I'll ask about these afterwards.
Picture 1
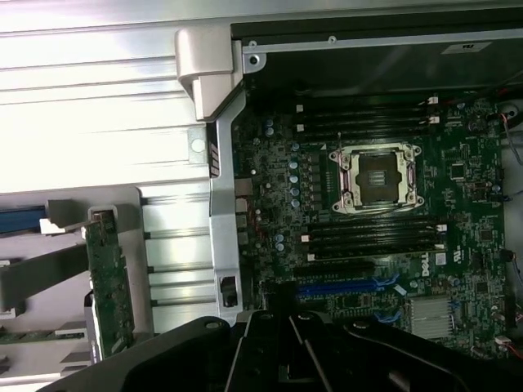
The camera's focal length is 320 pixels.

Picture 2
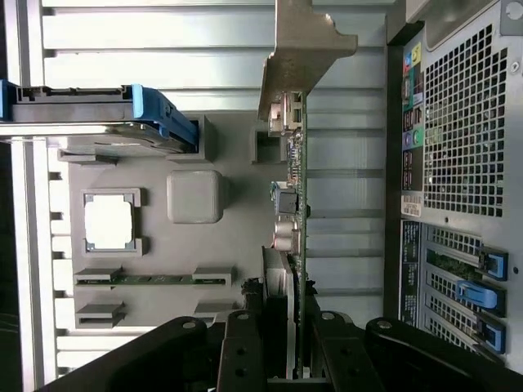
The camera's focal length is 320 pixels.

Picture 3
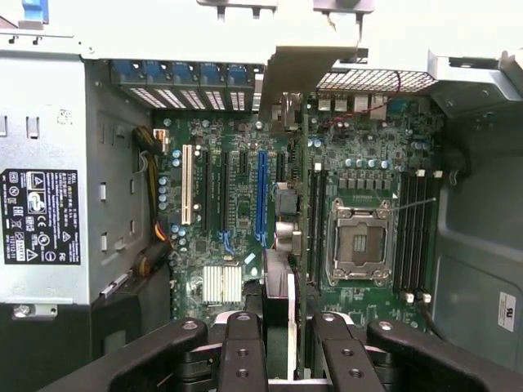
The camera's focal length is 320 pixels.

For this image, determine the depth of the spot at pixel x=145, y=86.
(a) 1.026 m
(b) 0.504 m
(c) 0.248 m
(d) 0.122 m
(c) 0.248 m
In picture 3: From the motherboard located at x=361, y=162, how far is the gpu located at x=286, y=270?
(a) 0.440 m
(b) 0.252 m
(b) 0.252 m
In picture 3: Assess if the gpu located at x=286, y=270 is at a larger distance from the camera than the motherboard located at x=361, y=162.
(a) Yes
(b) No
(b) No
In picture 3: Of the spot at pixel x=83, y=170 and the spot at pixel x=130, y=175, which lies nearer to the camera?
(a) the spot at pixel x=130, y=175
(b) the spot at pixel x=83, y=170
(b) the spot at pixel x=83, y=170
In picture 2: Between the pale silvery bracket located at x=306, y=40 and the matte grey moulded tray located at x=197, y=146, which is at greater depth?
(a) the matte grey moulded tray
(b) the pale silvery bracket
(a) the matte grey moulded tray
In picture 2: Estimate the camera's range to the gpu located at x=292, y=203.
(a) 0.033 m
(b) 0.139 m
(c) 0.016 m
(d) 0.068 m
(b) 0.139 m
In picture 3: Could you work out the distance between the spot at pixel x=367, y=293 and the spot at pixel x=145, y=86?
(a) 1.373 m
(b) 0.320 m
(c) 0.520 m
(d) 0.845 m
(b) 0.320 m
